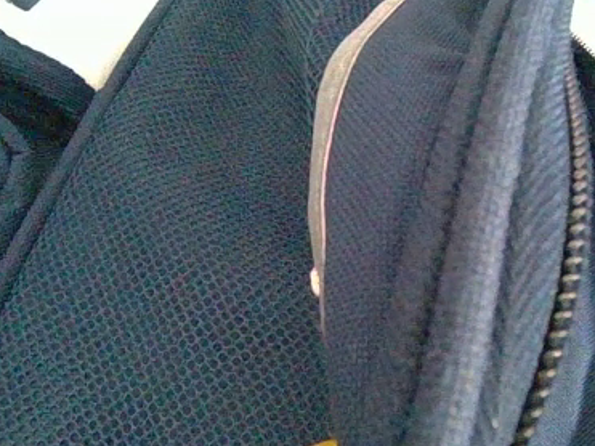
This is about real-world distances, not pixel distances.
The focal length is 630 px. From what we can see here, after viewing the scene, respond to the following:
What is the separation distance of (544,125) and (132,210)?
0.318 ft

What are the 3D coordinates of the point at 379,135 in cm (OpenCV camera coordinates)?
(1.2, -1.3, 9.4)

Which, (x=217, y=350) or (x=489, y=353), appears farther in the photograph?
(x=217, y=350)

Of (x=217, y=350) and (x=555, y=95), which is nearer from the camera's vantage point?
(x=555, y=95)

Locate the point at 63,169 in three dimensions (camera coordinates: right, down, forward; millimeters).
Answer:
(-52, -12, 149)

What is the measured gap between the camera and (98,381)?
0.128m

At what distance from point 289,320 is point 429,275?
6.6 centimetres

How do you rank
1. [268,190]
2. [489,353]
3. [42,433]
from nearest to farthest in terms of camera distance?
[489,353]
[42,433]
[268,190]

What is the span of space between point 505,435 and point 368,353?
19mm

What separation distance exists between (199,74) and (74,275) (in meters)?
0.061

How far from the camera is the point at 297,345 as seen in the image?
0.430ft

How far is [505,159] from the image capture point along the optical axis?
73 mm

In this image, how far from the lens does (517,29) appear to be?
8.1cm

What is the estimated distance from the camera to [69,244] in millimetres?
142

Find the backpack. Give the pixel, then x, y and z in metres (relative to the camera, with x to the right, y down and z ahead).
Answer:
(464, 331), at (0.018, 0.011, 0.065)

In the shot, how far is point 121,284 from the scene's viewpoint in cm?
13.7

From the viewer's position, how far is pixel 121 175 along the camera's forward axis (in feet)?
0.492

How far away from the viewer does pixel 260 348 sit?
0.130m
